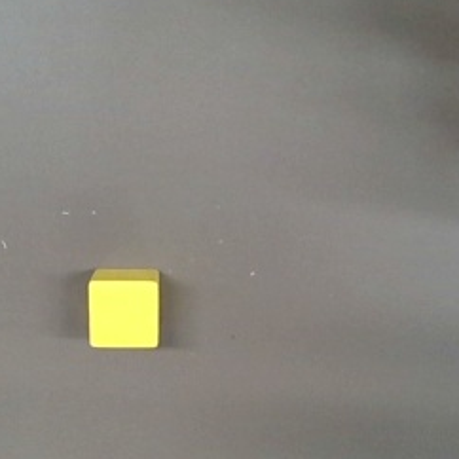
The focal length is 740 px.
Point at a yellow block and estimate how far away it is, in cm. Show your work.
Location: (124, 296)
Edges: (90, 309), (158, 309)
Size in pixels = 158 - 90 = 68 px
Actual size ≈ 4.8 cm
Depth = focal length · actual size / size in pixels = 740 · 4.8 / 68 = 52.2 cm
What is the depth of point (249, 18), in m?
0.536
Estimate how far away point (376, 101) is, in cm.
54.5
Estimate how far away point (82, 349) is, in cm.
58.2
